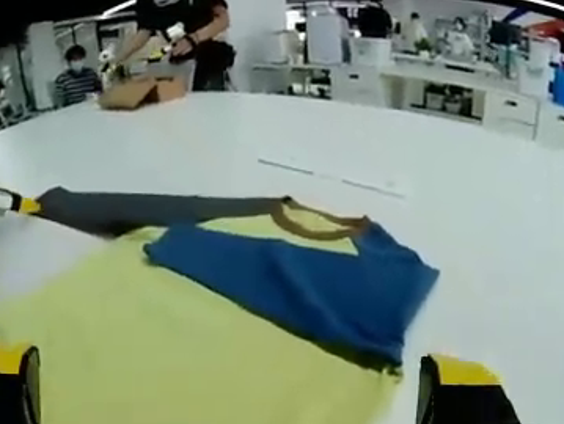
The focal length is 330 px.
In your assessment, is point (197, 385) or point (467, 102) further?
point (467, 102)

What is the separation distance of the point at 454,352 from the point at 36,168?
895 mm

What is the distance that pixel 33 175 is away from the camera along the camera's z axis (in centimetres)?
62.4

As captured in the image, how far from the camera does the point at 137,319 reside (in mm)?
280

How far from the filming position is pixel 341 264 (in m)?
0.35

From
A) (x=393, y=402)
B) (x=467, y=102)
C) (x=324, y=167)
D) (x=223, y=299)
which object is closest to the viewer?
(x=393, y=402)

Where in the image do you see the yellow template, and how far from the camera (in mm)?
(175, 407), 207 mm

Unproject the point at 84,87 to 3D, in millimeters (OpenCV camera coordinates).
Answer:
(-1670, -1090, 2352)

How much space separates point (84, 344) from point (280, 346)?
0.18 m

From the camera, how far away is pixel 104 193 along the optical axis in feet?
1.69

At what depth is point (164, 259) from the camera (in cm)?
35.2

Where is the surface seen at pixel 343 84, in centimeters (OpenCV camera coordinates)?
(48.6, -94.6, 234.8)

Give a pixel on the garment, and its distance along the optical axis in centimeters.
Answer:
[292, 283], 31.7 centimeters

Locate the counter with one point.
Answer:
(523, 250)

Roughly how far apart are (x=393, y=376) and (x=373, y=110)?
856 mm

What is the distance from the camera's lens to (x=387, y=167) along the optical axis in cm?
57.8

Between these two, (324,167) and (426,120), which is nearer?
(324,167)

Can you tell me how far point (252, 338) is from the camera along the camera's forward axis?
0.27m

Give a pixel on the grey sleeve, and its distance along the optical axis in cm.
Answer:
(131, 209), 46.6 cm

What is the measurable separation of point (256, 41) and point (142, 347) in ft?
10.36

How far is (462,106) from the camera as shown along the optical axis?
3.93 metres
